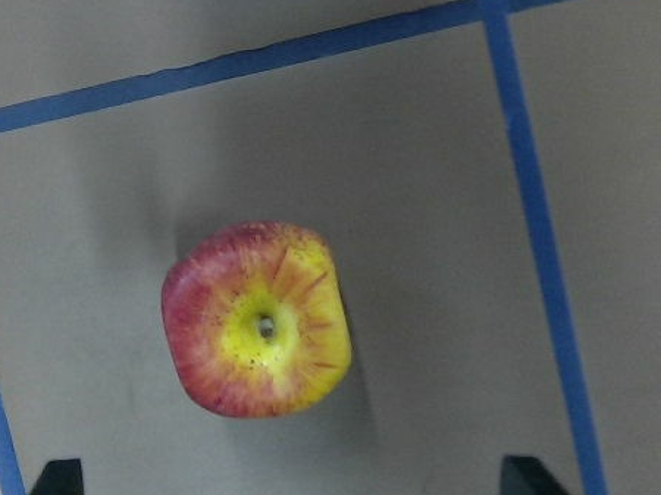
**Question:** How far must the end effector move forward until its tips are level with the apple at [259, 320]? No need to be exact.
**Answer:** 3 in.

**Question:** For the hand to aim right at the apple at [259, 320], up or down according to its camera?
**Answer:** Up.

